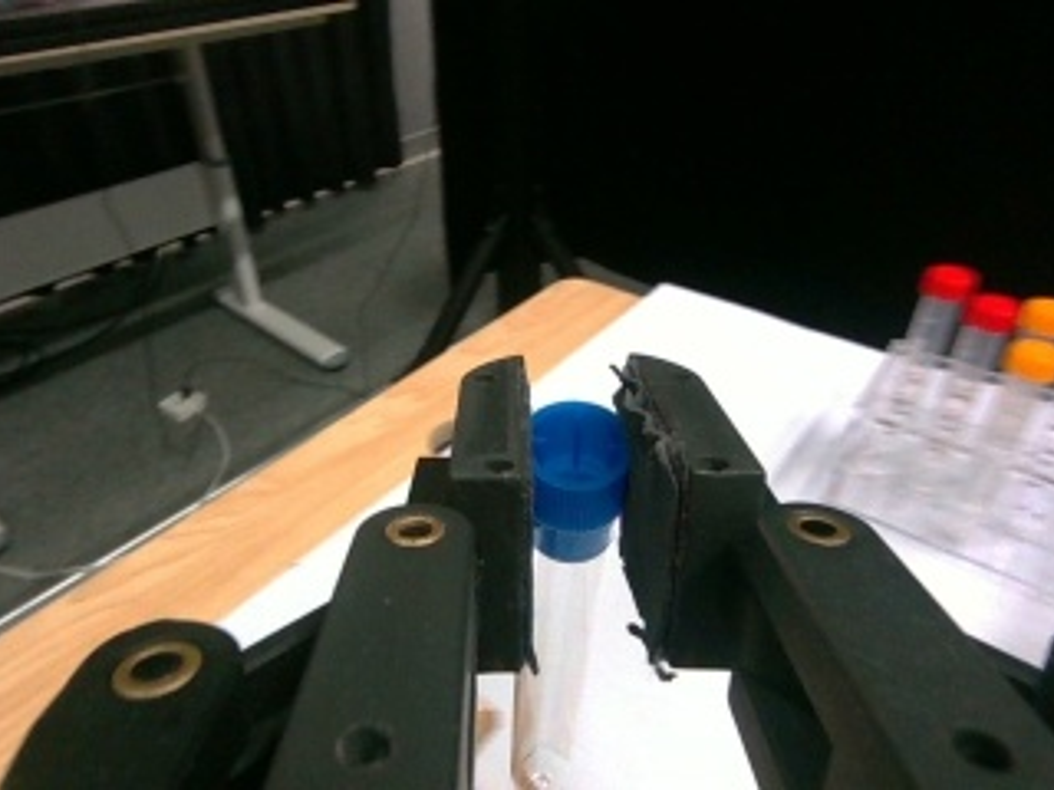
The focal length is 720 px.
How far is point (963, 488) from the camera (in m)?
0.362
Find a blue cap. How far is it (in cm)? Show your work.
Location: (578, 429)
Edges: (578, 402), (583, 557)
Span in pixels = sqrt((583 - 578)^2 + (557 - 402)^2) = 155 px
Real span: about 2.1 cm
Depth = focal length * real span / span in pixels = 720 * 2.1 / 155 = 9.8 cm
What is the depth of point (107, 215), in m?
1.503
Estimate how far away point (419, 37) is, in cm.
255.4
